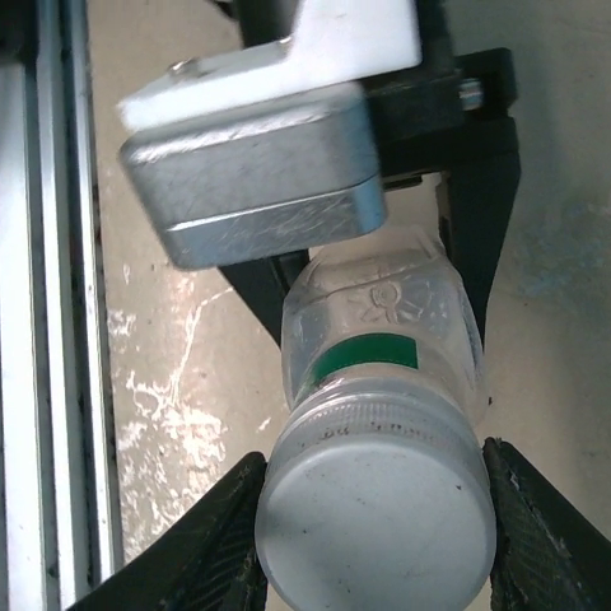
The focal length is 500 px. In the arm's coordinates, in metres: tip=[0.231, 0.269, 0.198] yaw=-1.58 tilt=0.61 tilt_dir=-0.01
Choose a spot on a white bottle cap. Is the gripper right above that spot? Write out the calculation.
White bottle cap: pixel (377, 516)
Where the gripper would land: (378, 472)
Offset right in the picture ≈ 0.000 m
Offset up in the picture ≈ -0.003 m
Picture right, in the arm's axes = (cos(yaw), sin(yaw)) = (cos(-1.58), sin(-1.58)) = (-0.009, -1.000)
Picture up, in the arm's axes = (-sin(yaw), cos(yaw)) = (1.000, -0.009)
Move = offset right * picture right + offset up * picture up = 0.000 * (-0.009, -1.000) + (-0.003) * (1.000, -0.009) = (-0.003, 0.000) m
New position = tip + move = (0.231, 0.269) + (-0.003, 0.000) = (0.228, 0.269) m
Length of the move = sqrt((-0.003)^2 + 0.000^2) = 0.003 m
Lined up (within 0.02 m)? 0.003 < 0.02, so yes
